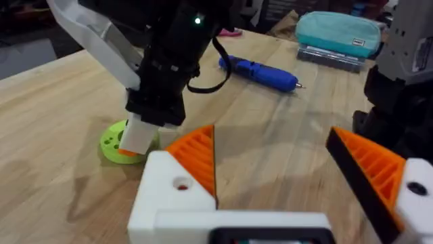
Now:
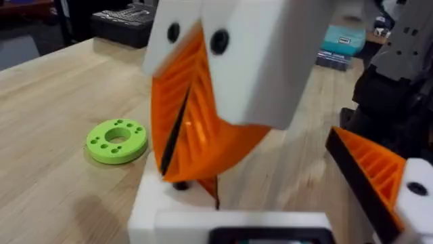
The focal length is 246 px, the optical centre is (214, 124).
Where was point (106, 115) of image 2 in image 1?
[120, 116]
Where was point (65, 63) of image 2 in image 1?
[81, 65]
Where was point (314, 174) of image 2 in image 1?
[325, 177]
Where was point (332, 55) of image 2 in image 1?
[345, 57]
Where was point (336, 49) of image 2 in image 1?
[350, 51]
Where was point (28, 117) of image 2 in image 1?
[45, 117]
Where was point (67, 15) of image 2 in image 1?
hidden
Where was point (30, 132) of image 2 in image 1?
[47, 132]
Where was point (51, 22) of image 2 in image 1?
hidden
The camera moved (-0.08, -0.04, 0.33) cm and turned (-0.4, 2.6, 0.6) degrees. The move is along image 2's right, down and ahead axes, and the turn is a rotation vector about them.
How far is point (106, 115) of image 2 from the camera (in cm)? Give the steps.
In image 1: (120, 116)
Lens distortion: small
With the camera's turn undone = (120, 116) rotated by (0.4, -2.6, -0.6) degrees = (107, 115)
Parallax in x = 107 − 106 = 1 px, too small to triangulate
Depth by eye ≈ 44.9 cm
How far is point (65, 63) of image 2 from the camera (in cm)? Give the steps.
In image 1: (81, 65)
Lens distortion: small
With the camera's turn undone = (81, 65) rotated by (0.4, -2.6, -0.6) degrees = (65, 63)
Parallax in x = 65 − 65 = 0 px, too small to triangulate
Depth by eye ≈ 58.5 cm
